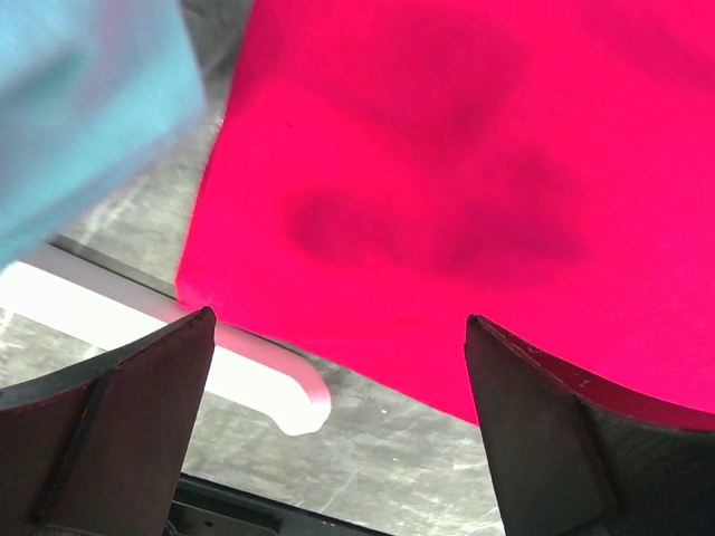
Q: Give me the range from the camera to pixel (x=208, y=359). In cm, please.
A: It's 14.3 centimeters away.
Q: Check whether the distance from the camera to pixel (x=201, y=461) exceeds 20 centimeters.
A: yes
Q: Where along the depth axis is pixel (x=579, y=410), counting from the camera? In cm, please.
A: About 7.4 centimeters.
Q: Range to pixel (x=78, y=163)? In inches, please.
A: Depth: 3.9 inches.
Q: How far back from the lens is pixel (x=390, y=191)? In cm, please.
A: Pixel (x=390, y=191) sits about 18.3 centimeters away.
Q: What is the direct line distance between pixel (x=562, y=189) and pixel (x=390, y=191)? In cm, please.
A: Approximately 7.1 centimeters.
